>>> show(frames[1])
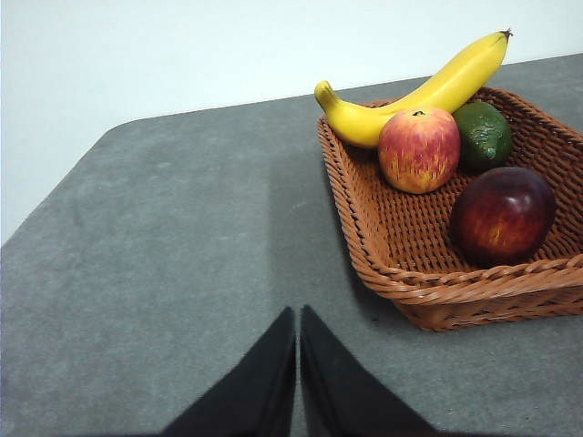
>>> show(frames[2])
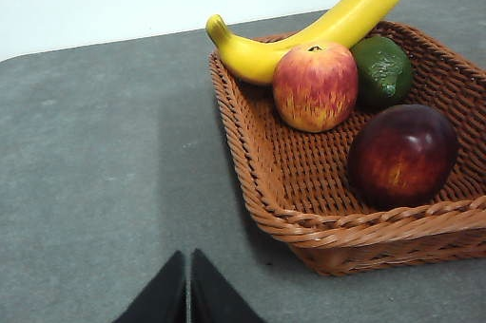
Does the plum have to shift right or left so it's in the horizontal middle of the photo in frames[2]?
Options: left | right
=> left
